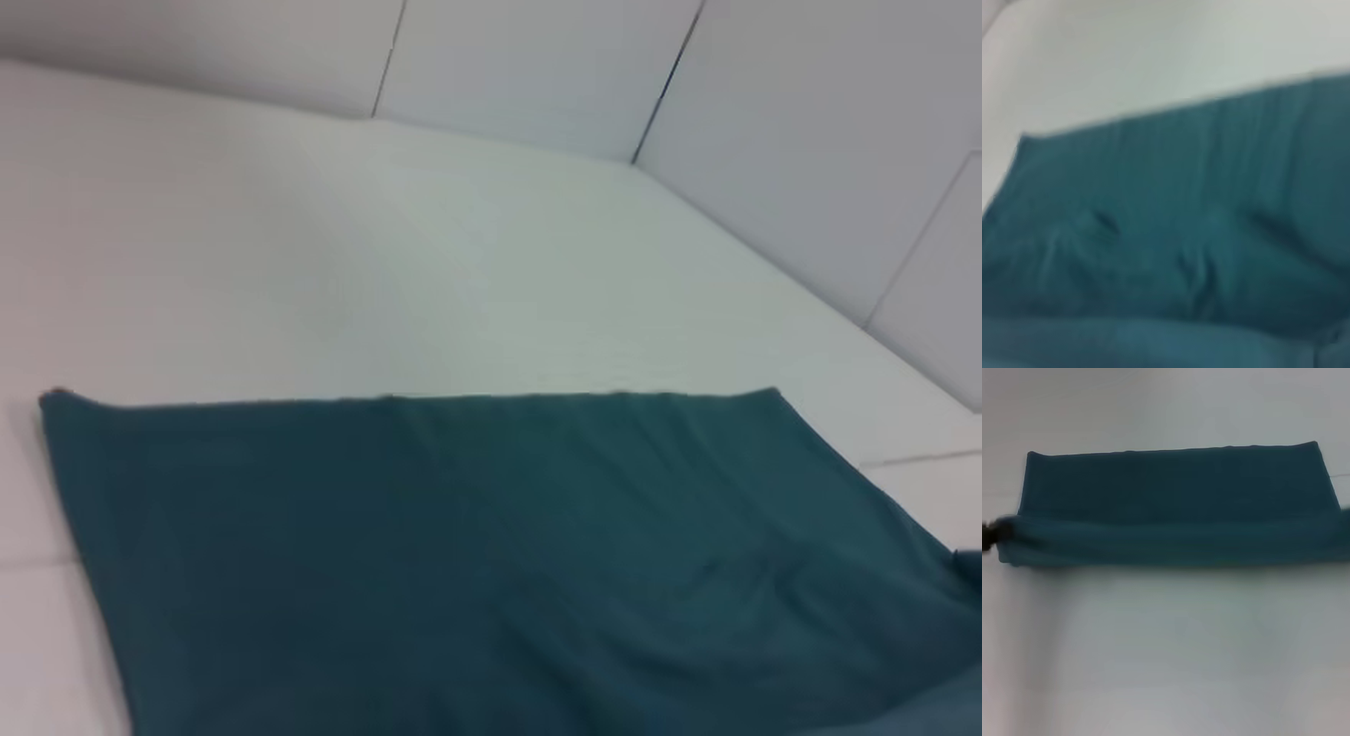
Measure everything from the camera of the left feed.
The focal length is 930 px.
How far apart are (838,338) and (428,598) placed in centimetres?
64.6

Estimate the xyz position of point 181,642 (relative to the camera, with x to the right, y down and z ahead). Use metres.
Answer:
(-0.113, 0.101, 0.356)

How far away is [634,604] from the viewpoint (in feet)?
1.525

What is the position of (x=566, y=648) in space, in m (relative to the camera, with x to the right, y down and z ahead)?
(0.039, 0.124, 0.422)

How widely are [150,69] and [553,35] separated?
437 millimetres

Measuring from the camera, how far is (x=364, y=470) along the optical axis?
481 mm

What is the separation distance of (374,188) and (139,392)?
1.314ft

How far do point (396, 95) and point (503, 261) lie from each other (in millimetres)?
305

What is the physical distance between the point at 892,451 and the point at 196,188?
1.872ft

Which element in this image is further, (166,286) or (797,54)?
(797,54)

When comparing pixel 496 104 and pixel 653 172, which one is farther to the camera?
pixel 653 172

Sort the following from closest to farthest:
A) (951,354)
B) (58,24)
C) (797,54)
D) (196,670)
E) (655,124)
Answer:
(196,670)
(58,24)
(951,354)
(797,54)
(655,124)

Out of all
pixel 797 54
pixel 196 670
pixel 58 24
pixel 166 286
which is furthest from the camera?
pixel 797 54

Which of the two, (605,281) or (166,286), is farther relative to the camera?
(605,281)

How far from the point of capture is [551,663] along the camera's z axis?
1.349ft

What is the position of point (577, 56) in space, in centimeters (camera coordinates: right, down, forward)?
(11.1, -36.6, 107.8)

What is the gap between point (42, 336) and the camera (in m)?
0.485

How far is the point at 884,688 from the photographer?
0.474 metres

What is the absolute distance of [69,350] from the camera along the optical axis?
482 mm

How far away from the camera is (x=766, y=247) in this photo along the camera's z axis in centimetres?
107.3

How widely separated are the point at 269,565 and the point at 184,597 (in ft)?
0.133

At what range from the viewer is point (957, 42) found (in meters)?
0.902

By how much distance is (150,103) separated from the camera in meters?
0.805
